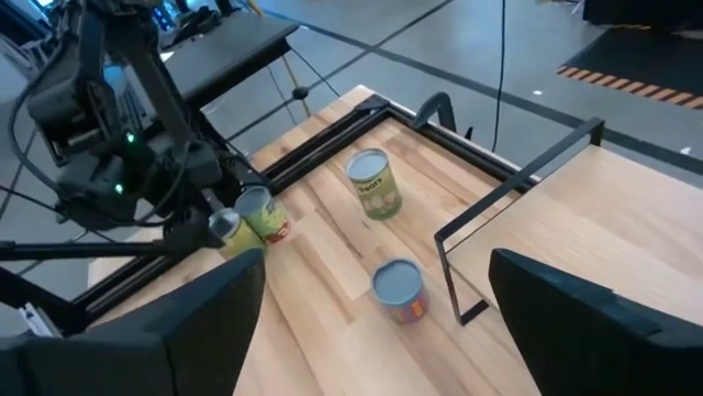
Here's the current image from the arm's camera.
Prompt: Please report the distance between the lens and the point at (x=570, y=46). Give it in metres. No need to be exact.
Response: 2.14

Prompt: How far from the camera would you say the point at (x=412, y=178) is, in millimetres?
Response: 632

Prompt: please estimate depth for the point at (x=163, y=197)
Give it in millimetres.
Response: 469

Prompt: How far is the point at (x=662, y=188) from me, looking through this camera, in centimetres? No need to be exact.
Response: 31

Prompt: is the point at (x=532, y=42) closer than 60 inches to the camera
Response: no

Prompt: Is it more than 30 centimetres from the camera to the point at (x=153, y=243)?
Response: yes

